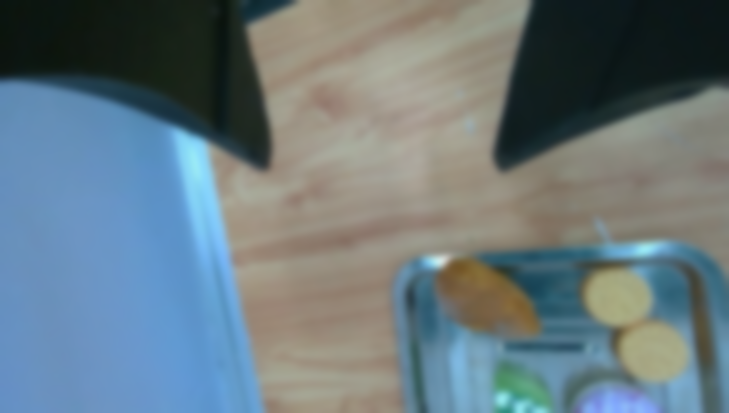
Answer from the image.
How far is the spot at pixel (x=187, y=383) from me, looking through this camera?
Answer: Around 0.446 m.
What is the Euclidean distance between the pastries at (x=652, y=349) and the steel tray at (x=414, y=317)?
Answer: Around 0.192 m.
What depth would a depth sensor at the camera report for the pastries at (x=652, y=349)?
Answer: Around 0.288 m.
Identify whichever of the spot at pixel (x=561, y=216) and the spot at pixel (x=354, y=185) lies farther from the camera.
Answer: The spot at pixel (x=354, y=185).
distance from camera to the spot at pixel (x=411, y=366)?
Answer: Around 0.356 m.
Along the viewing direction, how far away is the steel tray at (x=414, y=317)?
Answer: Around 0.359 m.
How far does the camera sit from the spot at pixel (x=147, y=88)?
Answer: Around 0.069 m.
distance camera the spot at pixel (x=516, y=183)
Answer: Around 0.328 m.
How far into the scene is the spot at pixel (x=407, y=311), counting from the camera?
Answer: Around 0.355 m.
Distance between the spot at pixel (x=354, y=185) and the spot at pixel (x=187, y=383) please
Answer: Around 0.320 m.
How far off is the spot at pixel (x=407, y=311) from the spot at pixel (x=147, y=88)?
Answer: Around 0.321 m.
